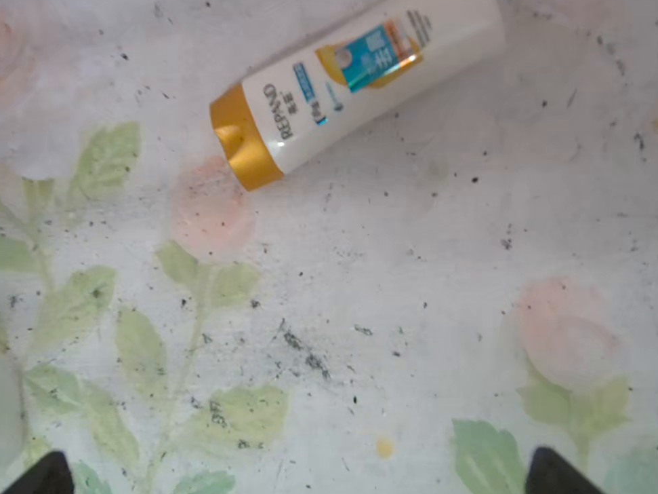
Distance of point (3, 146) from the lens, in centimetres?

23.6 centimetres

Depth estimate for point (99, 316), please. Use centimetres.

23.4 centimetres

What's the distance from my viewpoint to point (511, 330), in centimetres?

20.4 centimetres

Measure point (560, 83) to point (511, 330), straight line. Use centimetres.

9.9 centimetres

